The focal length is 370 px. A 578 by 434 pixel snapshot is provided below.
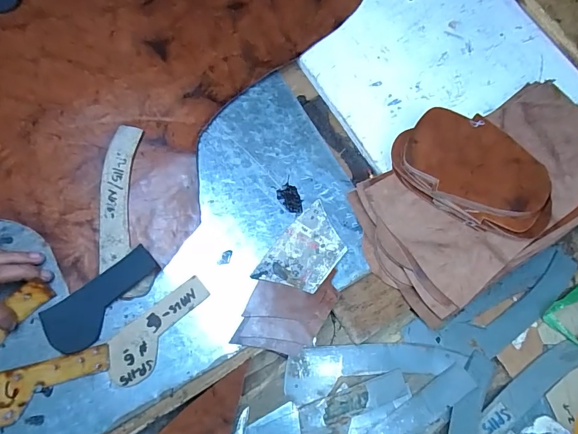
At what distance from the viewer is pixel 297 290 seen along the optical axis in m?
0.41

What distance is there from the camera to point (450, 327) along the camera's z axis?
1.379 ft

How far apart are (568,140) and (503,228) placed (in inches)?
5.87

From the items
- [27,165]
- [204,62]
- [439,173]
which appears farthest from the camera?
[204,62]

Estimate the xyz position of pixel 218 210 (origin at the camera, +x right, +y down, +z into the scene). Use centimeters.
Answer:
(-8.4, -0.6, 45.8)

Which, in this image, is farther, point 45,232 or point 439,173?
point 45,232

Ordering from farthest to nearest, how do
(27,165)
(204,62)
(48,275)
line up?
(204,62) → (27,165) → (48,275)

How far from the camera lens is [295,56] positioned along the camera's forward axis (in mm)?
511

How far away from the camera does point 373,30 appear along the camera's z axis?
51.8 centimetres

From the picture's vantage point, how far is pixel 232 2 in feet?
1.81

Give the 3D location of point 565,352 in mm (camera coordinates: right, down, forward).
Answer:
(330, 162, 397)

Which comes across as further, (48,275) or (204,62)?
(204,62)

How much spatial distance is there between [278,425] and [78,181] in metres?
0.37

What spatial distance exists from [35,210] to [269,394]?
340 millimetres

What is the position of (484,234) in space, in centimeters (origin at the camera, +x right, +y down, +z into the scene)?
(21.3, 1.9, 37.7)

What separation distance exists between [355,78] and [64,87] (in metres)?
0.37

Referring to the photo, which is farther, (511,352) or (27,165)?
(27,165)

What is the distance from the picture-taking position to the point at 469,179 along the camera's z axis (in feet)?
1.22

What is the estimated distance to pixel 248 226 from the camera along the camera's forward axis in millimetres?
447

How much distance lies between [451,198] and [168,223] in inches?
12.65

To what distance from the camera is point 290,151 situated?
0.48m

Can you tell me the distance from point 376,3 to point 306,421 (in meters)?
0.57

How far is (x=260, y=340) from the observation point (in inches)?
15.57
